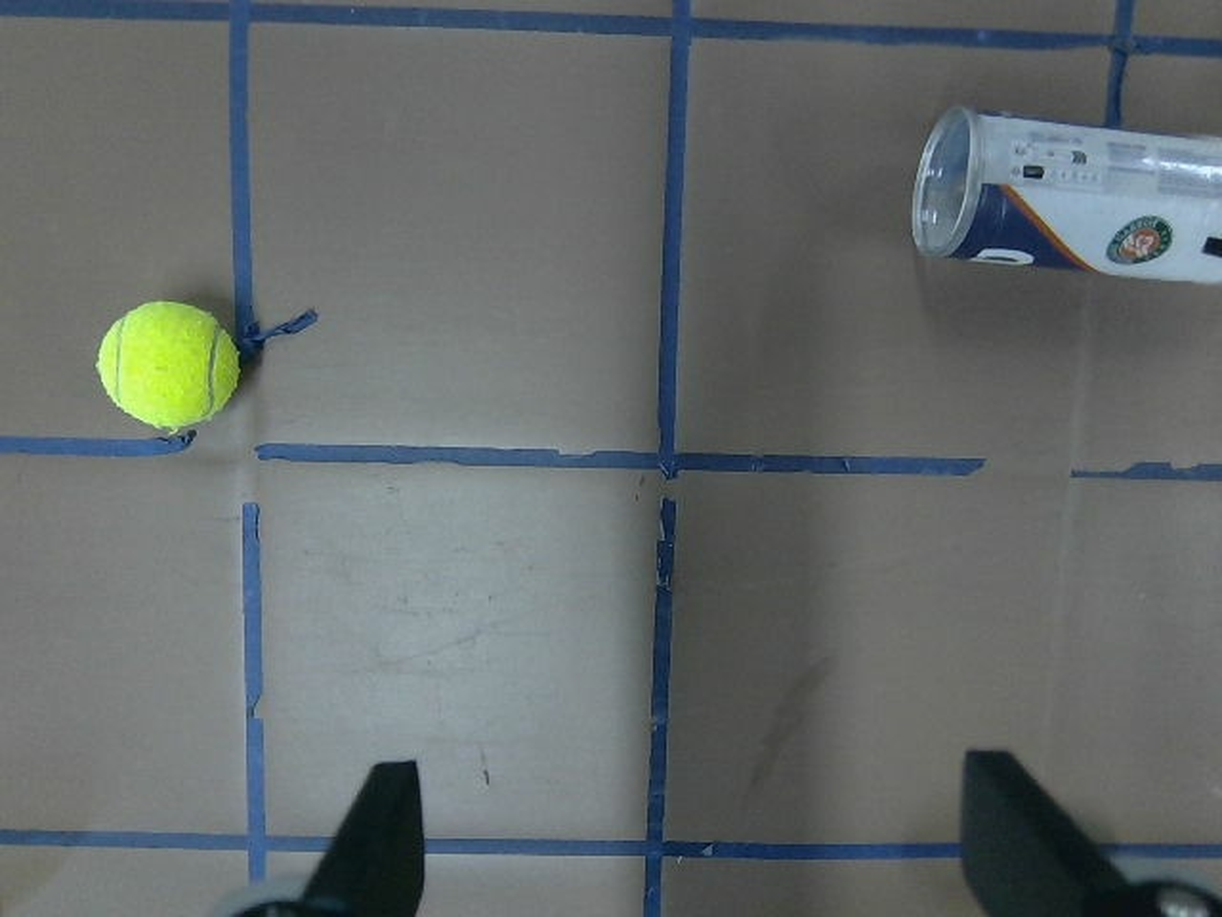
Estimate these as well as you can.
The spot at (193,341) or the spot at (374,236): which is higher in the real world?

spot at (193,341)

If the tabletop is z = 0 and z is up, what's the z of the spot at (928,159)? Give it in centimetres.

1.6

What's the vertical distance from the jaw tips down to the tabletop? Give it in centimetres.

35.4

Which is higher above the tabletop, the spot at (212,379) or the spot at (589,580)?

spot at (212,379)

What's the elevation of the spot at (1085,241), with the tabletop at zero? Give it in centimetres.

6.2

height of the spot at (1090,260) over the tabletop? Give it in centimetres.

5.3

